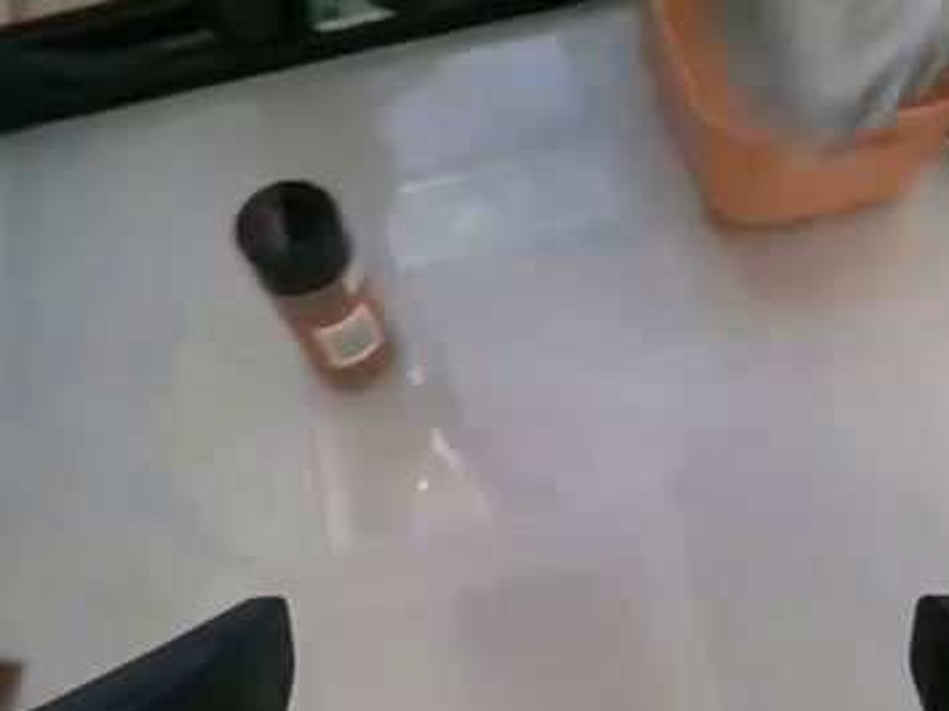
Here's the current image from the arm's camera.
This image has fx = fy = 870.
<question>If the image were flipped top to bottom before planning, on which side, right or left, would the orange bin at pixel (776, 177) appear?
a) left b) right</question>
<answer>b</answer>
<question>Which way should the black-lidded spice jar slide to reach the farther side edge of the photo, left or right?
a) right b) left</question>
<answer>a</answer>
